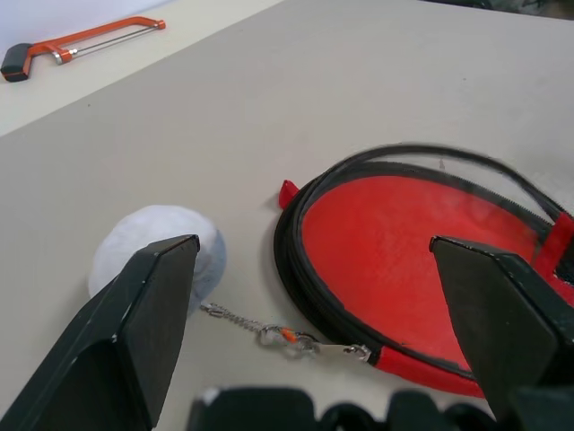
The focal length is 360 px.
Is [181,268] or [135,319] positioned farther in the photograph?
[181,268]

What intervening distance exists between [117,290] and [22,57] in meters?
0.552

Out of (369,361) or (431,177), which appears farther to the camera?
(431,177)

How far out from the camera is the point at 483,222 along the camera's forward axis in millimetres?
251

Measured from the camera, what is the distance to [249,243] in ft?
0.798

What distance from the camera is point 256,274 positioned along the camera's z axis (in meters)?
0.224

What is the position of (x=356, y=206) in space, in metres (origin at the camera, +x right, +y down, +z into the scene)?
(0.051, -0.008, 0.254)

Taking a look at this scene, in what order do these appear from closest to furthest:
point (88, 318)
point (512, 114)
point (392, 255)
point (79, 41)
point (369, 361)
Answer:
1. point (88, 318)
2. point (369, 361)
3. point (392, 255)
4. point (512, 114)
5. point (79, 41)

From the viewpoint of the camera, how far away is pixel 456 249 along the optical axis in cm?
9.1

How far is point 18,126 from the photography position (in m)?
0.371

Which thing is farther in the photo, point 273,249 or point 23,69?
point 23,69

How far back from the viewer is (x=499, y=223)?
25.1 cm

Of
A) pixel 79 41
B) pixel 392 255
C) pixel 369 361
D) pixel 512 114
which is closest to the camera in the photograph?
pixel 369 361

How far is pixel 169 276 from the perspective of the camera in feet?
0.261

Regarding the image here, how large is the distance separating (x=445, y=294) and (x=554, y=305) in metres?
0.033

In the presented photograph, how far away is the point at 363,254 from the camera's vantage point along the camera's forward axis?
0.745 ft

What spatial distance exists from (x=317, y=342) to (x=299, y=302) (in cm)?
2.5

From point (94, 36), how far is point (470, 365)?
654mm

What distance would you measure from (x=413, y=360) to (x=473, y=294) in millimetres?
99

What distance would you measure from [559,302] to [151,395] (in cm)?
7.7

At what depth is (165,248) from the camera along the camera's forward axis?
82 millimetres

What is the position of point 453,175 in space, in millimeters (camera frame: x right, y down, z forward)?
(134, -34, 283)

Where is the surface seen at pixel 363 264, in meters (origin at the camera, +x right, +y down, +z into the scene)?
(0.049, 0.029, 0.222)
